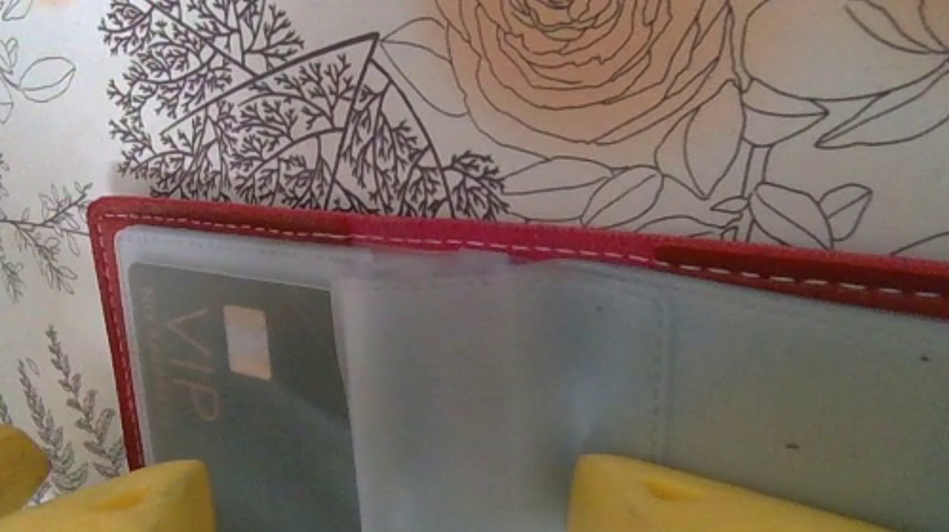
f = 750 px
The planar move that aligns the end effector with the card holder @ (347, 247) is 0.7 cm left and 2.2 cm up.
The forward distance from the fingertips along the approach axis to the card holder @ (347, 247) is 2.4 cm.
